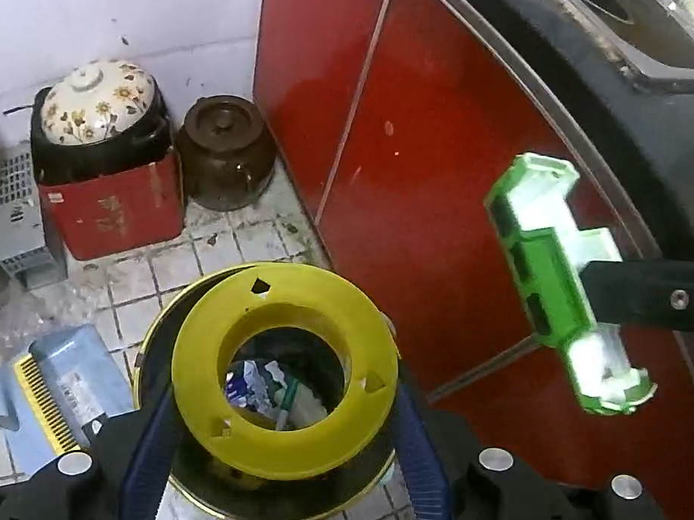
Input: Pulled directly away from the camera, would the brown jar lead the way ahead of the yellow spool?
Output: Yes
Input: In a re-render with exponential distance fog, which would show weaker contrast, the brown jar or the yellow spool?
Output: The brown jar
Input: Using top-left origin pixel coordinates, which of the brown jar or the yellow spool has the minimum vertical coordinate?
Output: The brown jar
